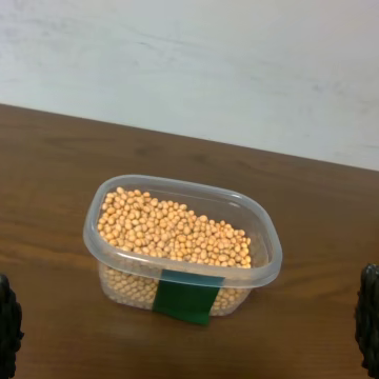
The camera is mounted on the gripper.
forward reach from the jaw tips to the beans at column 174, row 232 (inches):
7.2
